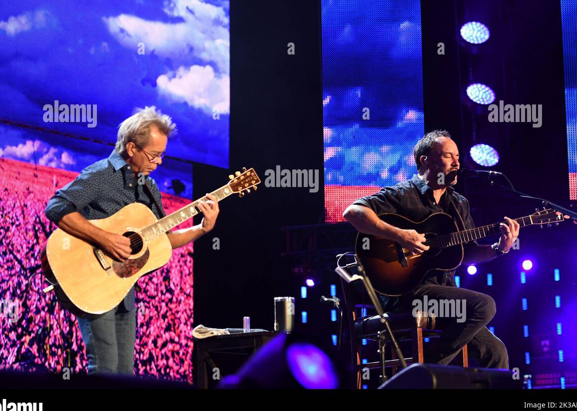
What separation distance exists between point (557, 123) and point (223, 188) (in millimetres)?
3571

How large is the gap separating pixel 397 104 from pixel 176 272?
314 centimetres

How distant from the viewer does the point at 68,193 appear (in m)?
3.58

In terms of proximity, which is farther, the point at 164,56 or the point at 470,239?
the point at 164,56

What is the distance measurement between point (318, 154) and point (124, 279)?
4.43m

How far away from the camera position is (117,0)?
22.6ft

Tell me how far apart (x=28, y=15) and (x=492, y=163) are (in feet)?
14.4

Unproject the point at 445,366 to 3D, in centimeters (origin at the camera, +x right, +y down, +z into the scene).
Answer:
(61, 63, 269)

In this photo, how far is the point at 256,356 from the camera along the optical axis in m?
2.21

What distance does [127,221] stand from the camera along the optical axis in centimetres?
381

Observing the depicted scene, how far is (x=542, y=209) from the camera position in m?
4.62

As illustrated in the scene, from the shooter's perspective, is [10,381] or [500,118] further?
[500,118]

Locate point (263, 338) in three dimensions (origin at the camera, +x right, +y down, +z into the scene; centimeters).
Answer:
(-16, 83, 430)

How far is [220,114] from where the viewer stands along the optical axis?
25.1 feet

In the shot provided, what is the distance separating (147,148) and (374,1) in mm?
3867

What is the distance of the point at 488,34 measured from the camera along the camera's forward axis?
20.9ft

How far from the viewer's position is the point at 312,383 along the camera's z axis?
7.40ft

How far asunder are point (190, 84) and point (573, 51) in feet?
12.7

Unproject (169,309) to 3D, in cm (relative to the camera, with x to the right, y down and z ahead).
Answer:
(-132, 116, 768)

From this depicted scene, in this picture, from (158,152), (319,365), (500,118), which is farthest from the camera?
(500,118)

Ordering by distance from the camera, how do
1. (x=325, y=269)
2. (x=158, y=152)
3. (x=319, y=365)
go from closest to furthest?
(x=319, y=365)
(x=158, y=152)
(x=325, y=269)

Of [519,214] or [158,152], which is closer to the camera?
[158,152]

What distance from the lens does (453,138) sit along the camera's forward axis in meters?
6.41
